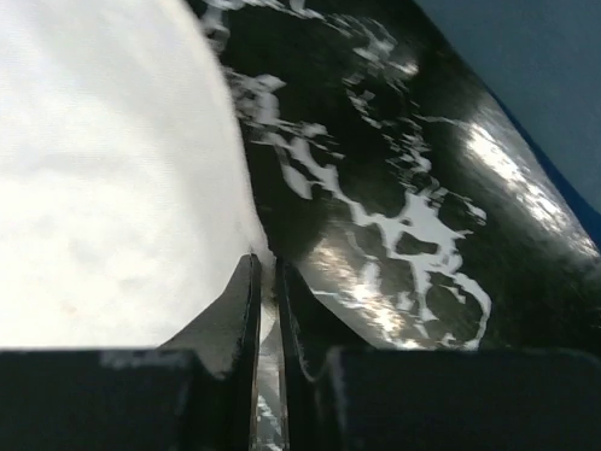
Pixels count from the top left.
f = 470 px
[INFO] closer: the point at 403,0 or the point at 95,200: the point at 403,0
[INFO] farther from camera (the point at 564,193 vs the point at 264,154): the point at 264,154
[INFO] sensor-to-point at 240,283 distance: 11.8 centimetres
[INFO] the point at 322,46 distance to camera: 17.8 centimetres
